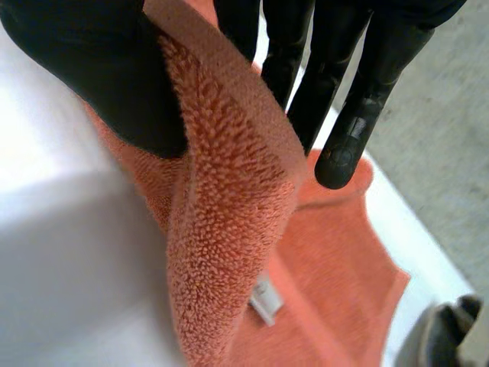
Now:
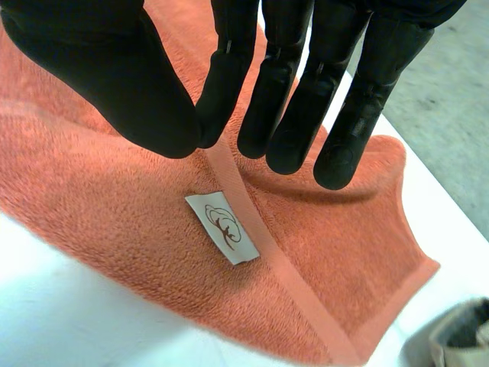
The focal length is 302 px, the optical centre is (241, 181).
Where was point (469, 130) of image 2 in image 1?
[420, 140]
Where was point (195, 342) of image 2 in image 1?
out of view
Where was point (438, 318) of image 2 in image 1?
[414, 328]
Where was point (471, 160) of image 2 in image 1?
[421, 167]
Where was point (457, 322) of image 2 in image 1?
[434, 333]
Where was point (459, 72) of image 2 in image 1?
[412, 86]
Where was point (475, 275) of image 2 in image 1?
[431, 276]
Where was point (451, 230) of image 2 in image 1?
[409, 234]
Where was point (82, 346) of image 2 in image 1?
out of view
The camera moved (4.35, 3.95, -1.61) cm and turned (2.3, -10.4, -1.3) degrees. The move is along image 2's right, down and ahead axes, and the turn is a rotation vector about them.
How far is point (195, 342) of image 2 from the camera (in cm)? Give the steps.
In image 1: out of view, so can't triangulate
Depth ≈ 15.5 cm
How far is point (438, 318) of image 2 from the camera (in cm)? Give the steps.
In image 1: (414, 328)
Lens distortion: small
With the camera's turn undone = (414, 328) rotated by (-2.3, 10.4, 1.3) degrees = (497, 370)
Disparity in x = 497 − 438 = 59 px
Pixels from centre = 497 − 241 = 256 px
Depth = (focal length × move right − pixels from centre × move ahead) ÷ disparity = (302 × 4.35 − 256 × (-1.61)) ÷ 59 = (1313.7 − (-412.16)) ÷ 59 = 1725.86 ÷ 59 = 29.3 cm
